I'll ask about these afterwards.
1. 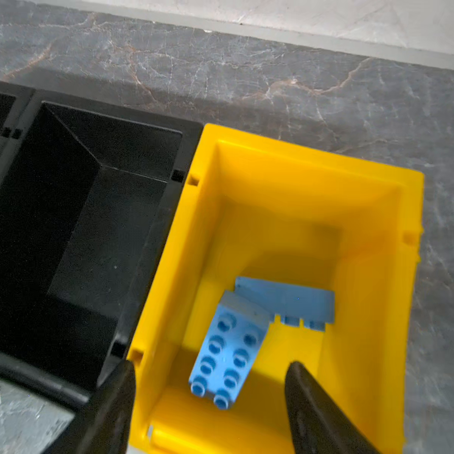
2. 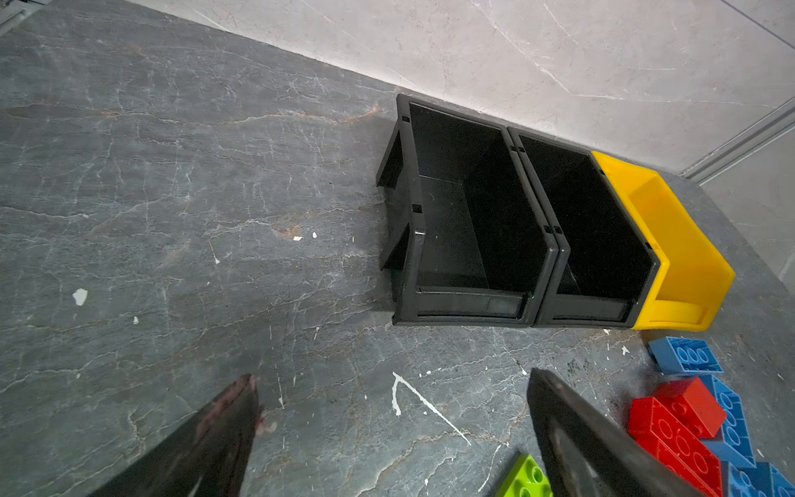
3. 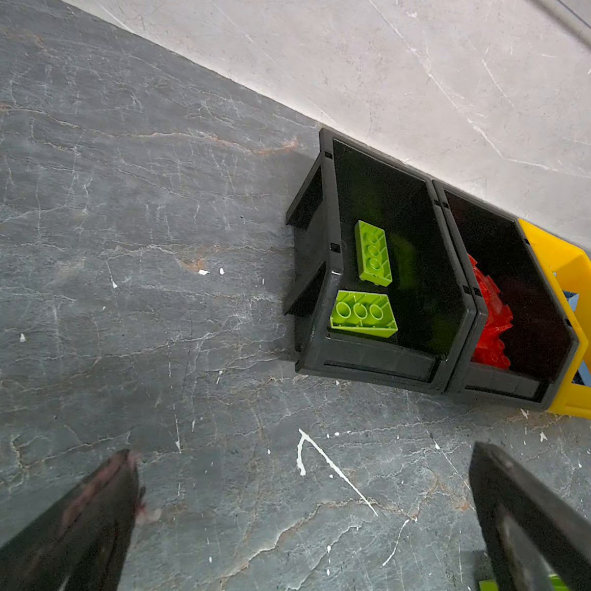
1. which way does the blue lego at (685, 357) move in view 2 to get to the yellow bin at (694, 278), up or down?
up
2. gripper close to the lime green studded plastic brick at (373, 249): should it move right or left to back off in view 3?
left
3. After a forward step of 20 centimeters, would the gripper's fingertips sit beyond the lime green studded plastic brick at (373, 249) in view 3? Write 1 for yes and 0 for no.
0
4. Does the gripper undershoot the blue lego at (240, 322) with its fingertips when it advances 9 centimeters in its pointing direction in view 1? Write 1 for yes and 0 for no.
0
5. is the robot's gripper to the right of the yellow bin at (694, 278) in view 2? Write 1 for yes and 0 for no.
0
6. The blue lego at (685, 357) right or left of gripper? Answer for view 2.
right
